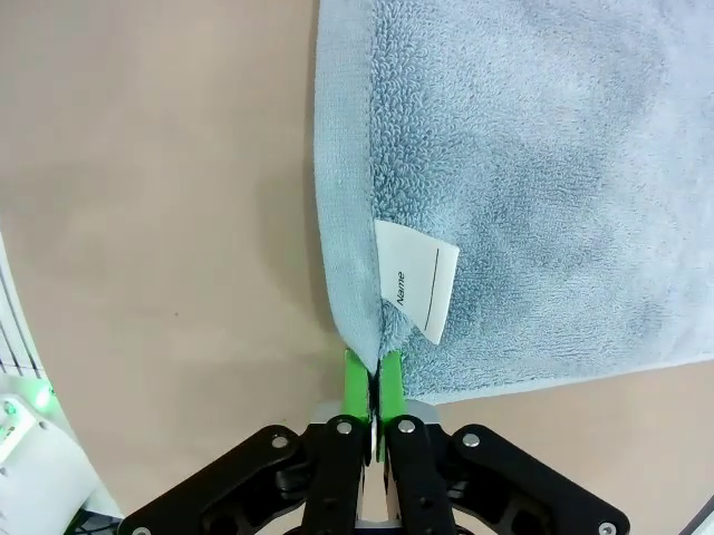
Prompt: Based on this photo, what's the distance between the spot at pixel (479,266) and the spot at pixel (360,46)?
(A) 8.3 centimetres
(B) 3.9 centimetres
Response: A

Prompt: Is the spot at pixel (479,266) more remote from the camera than the spot at pixel (360,46)?
(A) No
(B) Yes
Response: B

Prompt: Camera distance of the spot at pixel (106,220)?
(A) 26.3 centimetres
(B) 54.6 centimetres
(C) 12.6 centimetres
Response: C

Prompt: I'd like to know which is nearer the camera: the spot at pixel (669,128) or the spot at pixel (494,428).
(A) the spot at pixel (494,428)
(B) the spot at pixel (669,128)
Response: B

Prompt: Depth of the spot at pixel (333,383) from the viewer?
(A) 8.0 centimetres
(B) 2.0 centimetres
(C) 4.0 centimetres
(D) 16.1 centimetres
Response: D

